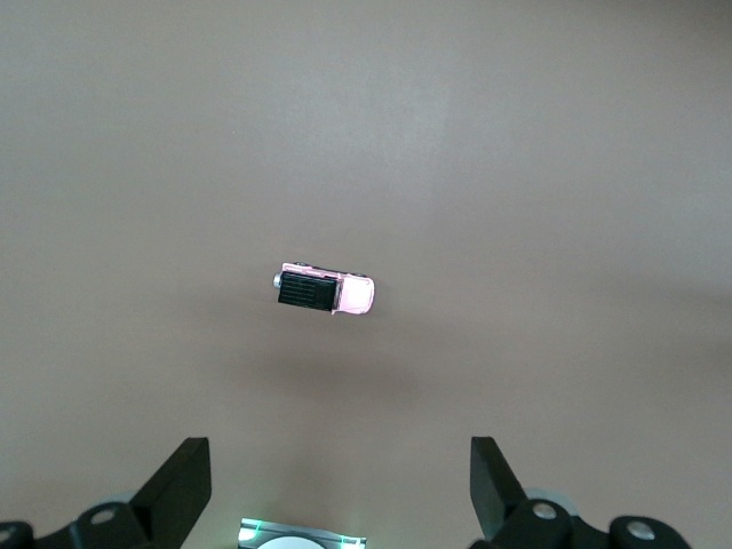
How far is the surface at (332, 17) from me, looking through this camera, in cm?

55.1 cm

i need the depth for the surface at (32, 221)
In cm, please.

59.4 cm

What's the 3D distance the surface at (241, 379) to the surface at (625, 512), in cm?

62.5 cm

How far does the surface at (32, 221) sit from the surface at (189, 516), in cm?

62.8 cm

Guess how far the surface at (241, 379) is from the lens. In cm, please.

64.0 cm

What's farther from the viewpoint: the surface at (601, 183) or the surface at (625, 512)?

the surface at (625, 512)

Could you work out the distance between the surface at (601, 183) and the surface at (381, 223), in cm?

30.1 cm

